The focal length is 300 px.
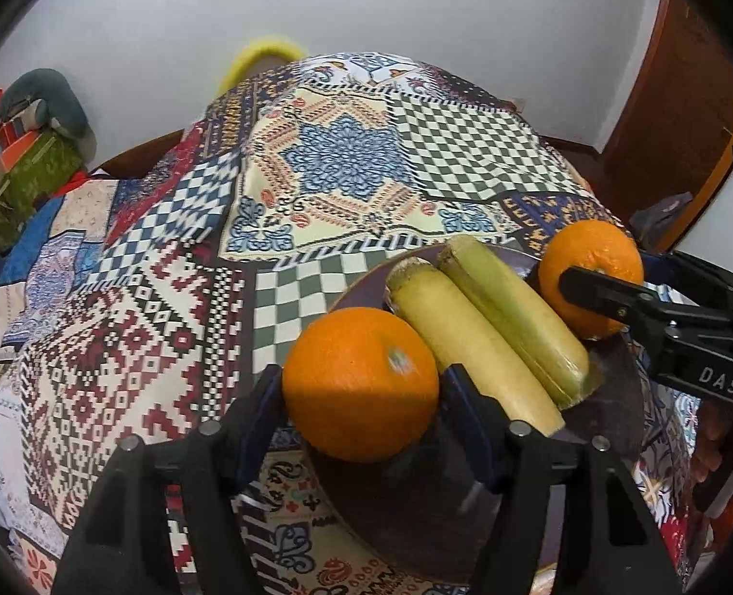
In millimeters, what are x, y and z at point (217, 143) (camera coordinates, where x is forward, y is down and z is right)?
(299, -192, -186)

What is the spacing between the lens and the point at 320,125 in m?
0.278

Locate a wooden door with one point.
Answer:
[674,109]

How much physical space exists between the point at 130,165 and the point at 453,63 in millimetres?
1331

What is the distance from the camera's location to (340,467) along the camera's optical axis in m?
0.109

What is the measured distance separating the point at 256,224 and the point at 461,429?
200mm

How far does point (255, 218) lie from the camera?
21.8 cm

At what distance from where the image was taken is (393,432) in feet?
0.310

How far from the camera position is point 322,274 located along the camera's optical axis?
0.597 ft

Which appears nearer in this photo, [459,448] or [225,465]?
[225,465]

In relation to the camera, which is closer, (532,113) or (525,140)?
(525,140)

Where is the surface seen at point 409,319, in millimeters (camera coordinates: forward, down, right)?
(143, 11, 21)

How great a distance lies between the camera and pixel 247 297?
0.578 ft

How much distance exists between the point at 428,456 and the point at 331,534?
2.23 inches

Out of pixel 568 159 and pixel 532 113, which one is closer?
pixel 532 113

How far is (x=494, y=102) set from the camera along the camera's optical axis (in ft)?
1.214

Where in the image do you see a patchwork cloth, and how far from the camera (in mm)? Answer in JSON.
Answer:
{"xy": [327, 176], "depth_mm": 248}

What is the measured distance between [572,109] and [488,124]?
171.9 centimetres

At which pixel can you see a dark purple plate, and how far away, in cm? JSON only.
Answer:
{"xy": [607, 383], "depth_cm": 13.0}

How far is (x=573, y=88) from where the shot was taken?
3.581ft
